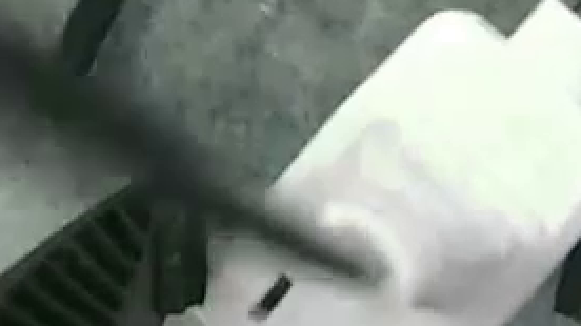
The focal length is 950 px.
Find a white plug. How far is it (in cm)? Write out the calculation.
Location: (464, 169)
Opposite edges: (330, 116), (527, 300)
Size in the image = √((527 - 330)² + (300 - 116)²) = 270 px
Actual size ≈ 3.0 cm
Depth = focal length × actual size / size in the image = 950 × 3.0 / 270 = 10.6 cm
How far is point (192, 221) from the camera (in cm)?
11.7
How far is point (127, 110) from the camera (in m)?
0.13
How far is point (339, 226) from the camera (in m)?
0.11
